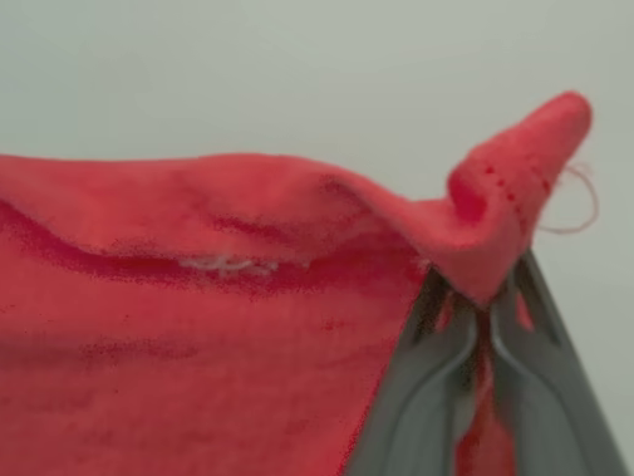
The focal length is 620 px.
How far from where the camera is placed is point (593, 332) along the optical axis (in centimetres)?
51.5

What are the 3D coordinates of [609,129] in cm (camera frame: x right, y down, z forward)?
(22.3, -8.4, 43.8)

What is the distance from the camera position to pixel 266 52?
55.0cm

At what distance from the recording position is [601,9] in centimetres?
35.9

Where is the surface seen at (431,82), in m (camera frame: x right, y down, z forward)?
(0.087, -0.122, 0.471)

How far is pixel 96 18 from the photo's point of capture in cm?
62.6

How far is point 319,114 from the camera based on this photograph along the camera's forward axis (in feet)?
1.78

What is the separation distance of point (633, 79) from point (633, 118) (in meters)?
0.05

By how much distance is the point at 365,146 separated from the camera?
0.53m

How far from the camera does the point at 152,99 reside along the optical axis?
0.63 metres

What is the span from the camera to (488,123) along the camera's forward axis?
47.1 cm

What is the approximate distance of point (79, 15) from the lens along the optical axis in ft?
2.10

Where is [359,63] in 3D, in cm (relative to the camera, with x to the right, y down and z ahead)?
(3.4, -13.9, 49.4)
